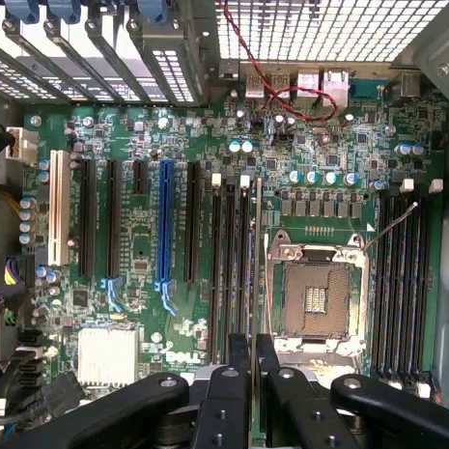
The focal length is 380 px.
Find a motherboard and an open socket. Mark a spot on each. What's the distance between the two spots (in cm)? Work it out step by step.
Motherboard: pixel (143, 241), depth: about 29.4 cm
Open socket: pixel (317, 290), depth: about 28.7 cm
Gap across the image: about 13.7 cm
Depth gap = 29.4 - 28.7 = 0.7 cm
Total distance = sqrt(gap across the image^2 + depth gap^2) = sqrt(13.7^2 + 0.7^2) = 13.7 cm
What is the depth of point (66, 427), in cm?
8.1
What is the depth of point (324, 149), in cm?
28.5
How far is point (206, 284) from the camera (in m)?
0.293
